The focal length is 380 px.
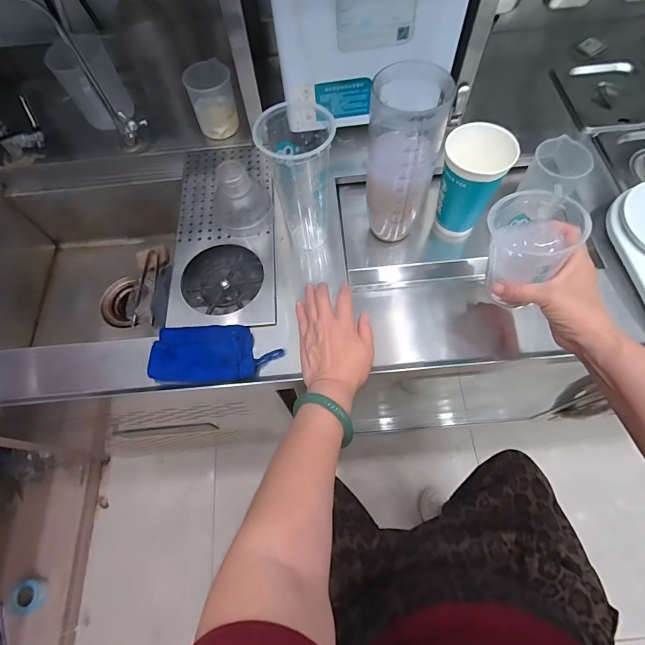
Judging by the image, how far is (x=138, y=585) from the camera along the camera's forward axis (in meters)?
1.015

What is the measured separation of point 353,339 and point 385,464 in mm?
767

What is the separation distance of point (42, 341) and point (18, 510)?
2.104ft

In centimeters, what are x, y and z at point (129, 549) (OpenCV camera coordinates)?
(-53.2, 62.7, 104.1)

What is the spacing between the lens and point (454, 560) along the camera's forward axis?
0.475 meters

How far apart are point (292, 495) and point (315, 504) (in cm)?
2.3

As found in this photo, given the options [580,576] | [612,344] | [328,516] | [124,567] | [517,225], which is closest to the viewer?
[328,516]

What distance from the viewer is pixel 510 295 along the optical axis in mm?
387

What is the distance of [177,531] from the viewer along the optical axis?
1.077 meters

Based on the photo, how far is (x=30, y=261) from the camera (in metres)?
0.708

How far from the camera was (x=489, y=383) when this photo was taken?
3.716 ft

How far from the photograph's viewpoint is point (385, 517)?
913mm

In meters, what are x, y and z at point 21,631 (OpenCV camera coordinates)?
(-0.712, 0.732, 0.895)

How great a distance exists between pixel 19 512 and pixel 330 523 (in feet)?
3.735

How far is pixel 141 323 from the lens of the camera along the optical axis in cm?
71.2

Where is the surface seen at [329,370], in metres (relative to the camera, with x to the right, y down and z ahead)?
(0.008, 0.054, 0.429)

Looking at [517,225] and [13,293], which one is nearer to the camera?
[517,225]

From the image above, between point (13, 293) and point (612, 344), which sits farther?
point (13, 293)

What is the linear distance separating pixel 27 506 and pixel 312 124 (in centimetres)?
120.4

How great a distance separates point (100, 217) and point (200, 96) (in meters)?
0.317

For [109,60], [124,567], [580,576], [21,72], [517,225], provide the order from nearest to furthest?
[517,225] → [580,576] → [109,60] → [21,72] → [124,567]

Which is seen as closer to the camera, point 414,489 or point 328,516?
point 328,516

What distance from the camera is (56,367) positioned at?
3.230 feet
